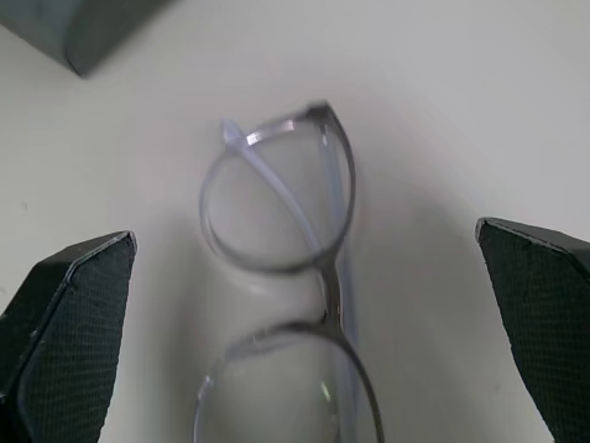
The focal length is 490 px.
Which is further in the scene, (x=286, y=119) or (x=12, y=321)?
(x=286, y=119)

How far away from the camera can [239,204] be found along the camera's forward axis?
5.95 inches

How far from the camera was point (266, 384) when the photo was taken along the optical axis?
13.2 centimetres

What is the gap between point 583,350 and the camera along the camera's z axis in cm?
7.2

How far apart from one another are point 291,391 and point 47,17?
140 millimetres

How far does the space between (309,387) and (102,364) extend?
7.0 centimetres

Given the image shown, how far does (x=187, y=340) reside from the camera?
130 millimetres

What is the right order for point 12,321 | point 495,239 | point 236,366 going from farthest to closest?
point 236,366, point 495,239, point 12,321

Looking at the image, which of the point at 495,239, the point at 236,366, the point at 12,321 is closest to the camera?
the point at 12,321

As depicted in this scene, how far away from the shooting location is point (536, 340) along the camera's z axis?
0.274 feet

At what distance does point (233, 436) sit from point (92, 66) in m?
0.12

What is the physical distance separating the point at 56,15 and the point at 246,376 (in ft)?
0.43

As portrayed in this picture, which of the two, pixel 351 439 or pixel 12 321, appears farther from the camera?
pixel 351 439

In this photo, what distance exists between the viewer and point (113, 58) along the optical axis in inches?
6.42

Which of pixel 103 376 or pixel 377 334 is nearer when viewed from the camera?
pixel 103 376

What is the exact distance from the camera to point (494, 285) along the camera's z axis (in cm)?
9.9

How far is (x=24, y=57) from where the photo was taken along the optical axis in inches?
6.15

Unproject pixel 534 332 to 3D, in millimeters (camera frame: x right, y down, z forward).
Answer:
(40, 18, 84)

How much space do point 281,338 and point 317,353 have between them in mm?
11

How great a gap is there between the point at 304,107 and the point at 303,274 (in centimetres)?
5.9

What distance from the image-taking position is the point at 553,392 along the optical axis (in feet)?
0.26

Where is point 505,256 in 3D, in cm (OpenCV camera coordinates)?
(3.9, 0.7, 9.4)

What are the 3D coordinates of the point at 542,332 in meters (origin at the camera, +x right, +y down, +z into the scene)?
(0.040, 0.018, 0.082)
